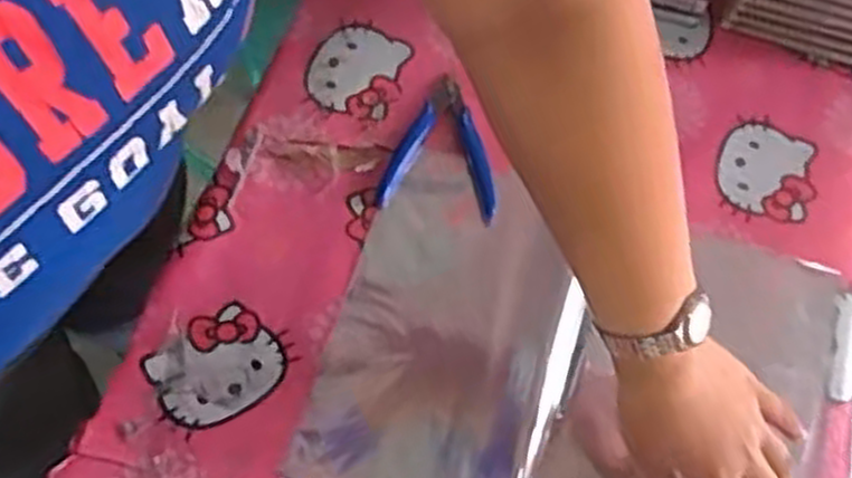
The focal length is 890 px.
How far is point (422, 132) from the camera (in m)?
0.65
